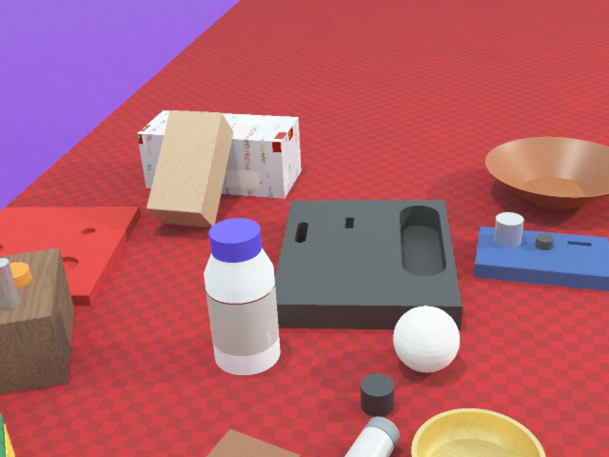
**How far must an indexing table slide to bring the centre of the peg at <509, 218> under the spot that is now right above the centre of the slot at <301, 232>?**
about 16 cm

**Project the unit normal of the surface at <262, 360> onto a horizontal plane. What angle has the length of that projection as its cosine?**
about 0 deg

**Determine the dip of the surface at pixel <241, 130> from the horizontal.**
about 0 deg

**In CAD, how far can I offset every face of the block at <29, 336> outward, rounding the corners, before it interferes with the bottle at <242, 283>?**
about 9 cm

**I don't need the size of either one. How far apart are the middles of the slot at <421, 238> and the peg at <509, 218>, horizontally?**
about 7 cm

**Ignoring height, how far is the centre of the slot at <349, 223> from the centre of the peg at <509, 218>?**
about 12 cm

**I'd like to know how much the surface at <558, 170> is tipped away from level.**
about 38 deg

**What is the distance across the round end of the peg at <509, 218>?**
about 2 cm

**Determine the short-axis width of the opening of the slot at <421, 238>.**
about 3 cm

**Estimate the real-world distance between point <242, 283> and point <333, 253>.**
about 13 cm

